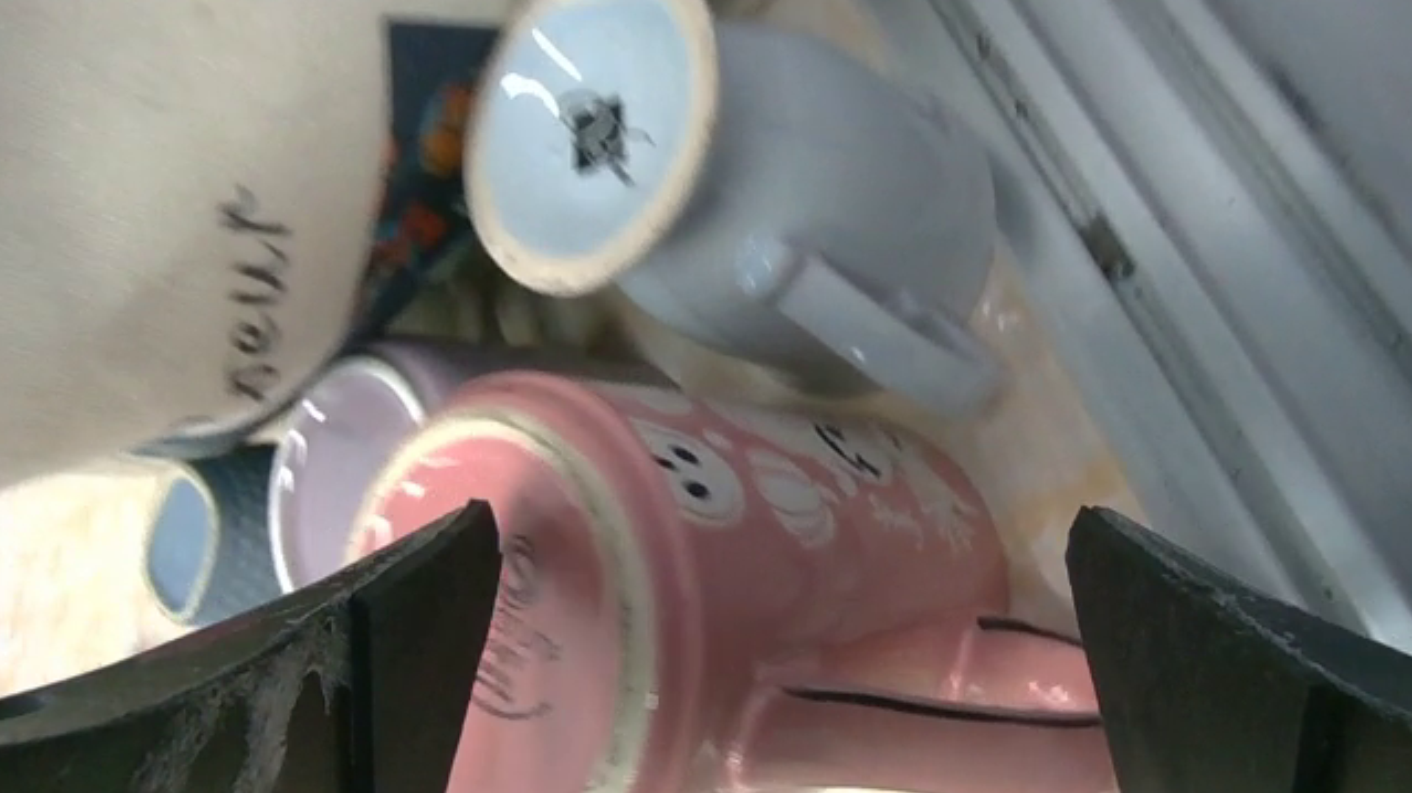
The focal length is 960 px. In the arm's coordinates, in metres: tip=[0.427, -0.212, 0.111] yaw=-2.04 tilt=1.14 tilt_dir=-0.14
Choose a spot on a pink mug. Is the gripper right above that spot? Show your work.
Pink mug: pixel (759, 650)
Going straight down, the gripper lands at: (845, 532)
Offset right in the image ≈ -0.002 m
Offset up in the image ≈ -0.019 m
Image right, in the arm's axes = (cos(yaw), sin(yaw)) = (cos(-2.04), sin(-2.04)) = (-0.452, -0.892)
Image up, in the arm's axes = (-sin(yaw), cos(yaw)) = (0.892, -0.452)
Move = offset right · image right + offset up · image up = -0.002 · (-0.452, -0.892) + (-0.019) · (0.892, -0.452) = (-0.016, 0.010) m
Target = tip + move = (0.427, -0.212) + (-0.016, 0.010) = (0.411, -0.202) m
Distance to move = √((-0.016)² + 0.010²) = 0.019 m
Lined up (within 0.02 m)? 0.019 < 0.02, so yes
